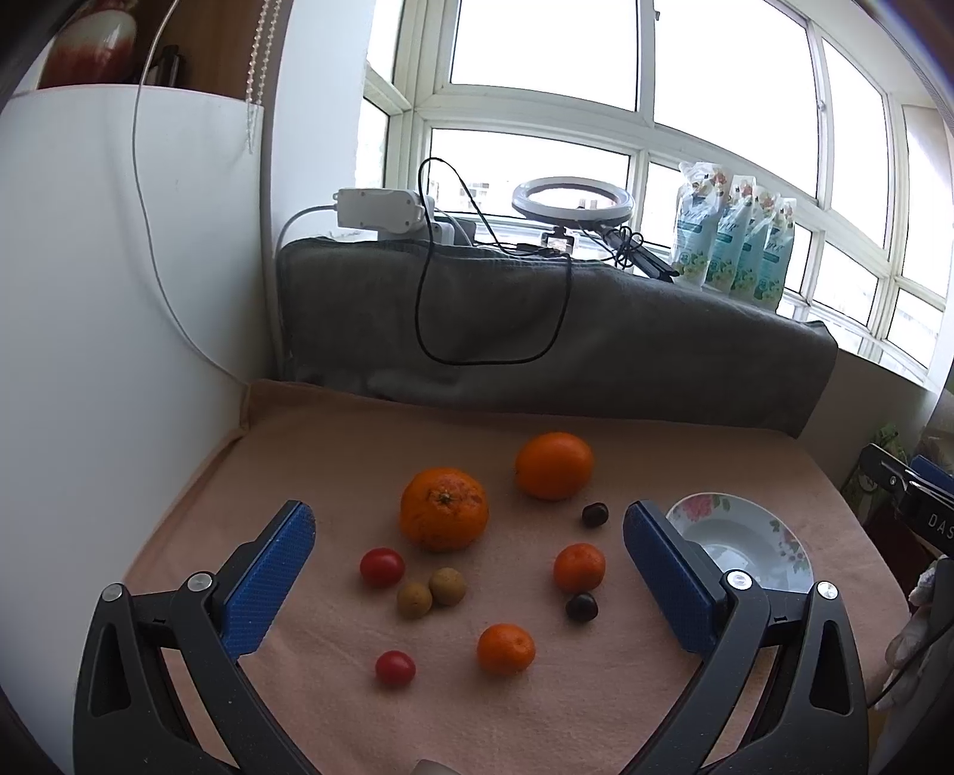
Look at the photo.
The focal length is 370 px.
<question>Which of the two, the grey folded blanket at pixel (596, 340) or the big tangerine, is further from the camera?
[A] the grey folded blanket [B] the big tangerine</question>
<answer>[A] the grey folded blanket</answer>
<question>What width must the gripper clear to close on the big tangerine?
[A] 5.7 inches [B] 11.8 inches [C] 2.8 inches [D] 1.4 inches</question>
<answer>[C] 2.8 inches</answer>
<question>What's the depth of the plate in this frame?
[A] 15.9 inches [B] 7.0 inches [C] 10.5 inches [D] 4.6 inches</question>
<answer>[C] 10.5 inches</answer>
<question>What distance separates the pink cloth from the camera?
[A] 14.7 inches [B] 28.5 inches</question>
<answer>[A] 14.7 inches</answer>
